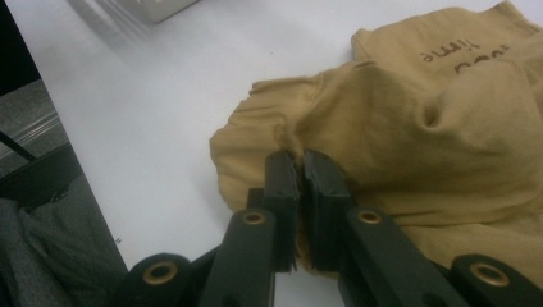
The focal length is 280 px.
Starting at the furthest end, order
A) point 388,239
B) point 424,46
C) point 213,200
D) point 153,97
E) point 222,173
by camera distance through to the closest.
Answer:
point 153,97, point 424,46, point 213,200, point 222,173, point 388,239

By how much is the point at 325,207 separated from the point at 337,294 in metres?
0.077

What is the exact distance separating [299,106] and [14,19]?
0.357m

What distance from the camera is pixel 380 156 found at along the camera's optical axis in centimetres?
9.5

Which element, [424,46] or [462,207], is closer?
[462,207]

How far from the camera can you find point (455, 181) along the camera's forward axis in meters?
0.096

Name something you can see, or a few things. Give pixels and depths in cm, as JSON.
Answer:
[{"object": "cloth", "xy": [415, 128], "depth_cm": 9.0}]

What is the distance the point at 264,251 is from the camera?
57 mm

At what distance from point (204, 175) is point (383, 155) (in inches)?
4.34

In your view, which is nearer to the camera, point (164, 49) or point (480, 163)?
point (480, 163)

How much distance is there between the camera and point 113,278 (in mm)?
252

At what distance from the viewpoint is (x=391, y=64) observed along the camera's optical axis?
18.0 centimetres

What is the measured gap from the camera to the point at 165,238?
15.3 cm

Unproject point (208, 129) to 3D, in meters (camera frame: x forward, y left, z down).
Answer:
(0.189, 0.043, -0.016)

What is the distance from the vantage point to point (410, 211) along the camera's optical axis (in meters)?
0.105

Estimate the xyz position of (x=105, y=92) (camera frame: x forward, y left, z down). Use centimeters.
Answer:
(22.0, 13.1, -4.8)

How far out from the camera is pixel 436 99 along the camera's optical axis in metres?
0.097

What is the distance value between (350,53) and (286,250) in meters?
0.179
